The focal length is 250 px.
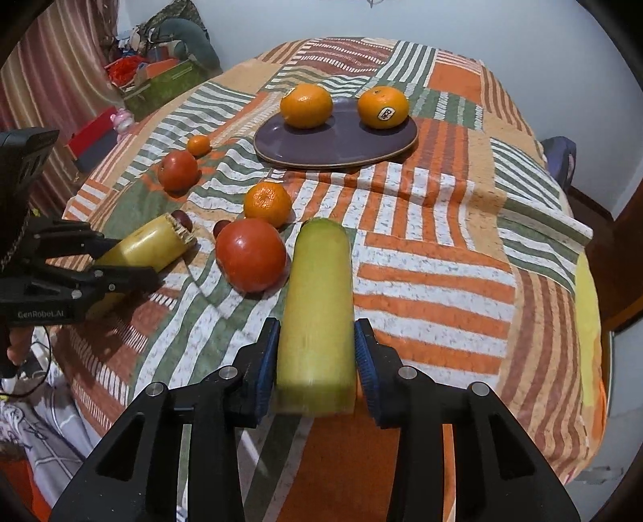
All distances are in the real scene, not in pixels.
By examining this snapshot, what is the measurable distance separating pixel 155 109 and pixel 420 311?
1.705 metres

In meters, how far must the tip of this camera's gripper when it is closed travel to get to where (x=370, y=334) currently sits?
0.037

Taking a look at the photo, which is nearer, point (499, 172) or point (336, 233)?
point (336, 233)

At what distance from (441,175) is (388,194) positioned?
5.2 cm

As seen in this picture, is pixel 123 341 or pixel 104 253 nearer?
pixel 123 341

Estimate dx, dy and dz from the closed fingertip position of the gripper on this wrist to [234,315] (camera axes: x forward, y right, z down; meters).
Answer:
(0.017, -0.050, -0.006)

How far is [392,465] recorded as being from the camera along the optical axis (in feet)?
0.323

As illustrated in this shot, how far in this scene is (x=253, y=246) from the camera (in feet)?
0.454

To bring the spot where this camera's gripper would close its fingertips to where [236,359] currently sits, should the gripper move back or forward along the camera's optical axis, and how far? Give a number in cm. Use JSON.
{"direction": "back", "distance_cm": 4.3}

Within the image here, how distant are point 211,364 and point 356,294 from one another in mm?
94

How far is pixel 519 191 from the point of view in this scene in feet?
0.663

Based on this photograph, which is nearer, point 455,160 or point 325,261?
point 325,261

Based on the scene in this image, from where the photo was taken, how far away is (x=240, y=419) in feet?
0.204

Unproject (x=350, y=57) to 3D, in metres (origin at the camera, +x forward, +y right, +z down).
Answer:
(0.404, 0.080, -0.466)

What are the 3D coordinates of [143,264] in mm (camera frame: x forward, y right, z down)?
(147, -123, -1)

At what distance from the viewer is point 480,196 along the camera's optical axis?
17.5 cm

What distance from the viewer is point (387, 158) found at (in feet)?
0.701

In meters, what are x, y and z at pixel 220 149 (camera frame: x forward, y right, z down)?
(0.270, -0.117, -0.144)

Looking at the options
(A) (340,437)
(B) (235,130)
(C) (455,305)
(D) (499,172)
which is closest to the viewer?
(A) (340,437)

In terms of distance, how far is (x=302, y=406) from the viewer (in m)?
0.081

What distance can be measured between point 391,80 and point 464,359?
19.15 inches

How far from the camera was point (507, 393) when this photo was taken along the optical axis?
0.108 metres

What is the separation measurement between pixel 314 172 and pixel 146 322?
188 mm

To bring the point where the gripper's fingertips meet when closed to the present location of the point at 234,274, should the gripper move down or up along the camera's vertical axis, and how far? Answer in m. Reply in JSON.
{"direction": "up", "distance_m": 0.032}

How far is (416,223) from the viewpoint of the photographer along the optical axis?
181 millimetres

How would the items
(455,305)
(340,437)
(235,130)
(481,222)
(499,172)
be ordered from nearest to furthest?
1. (340,437)
2. (455,305)
3. (481,222)
4. (499,172)
5. (235,130)
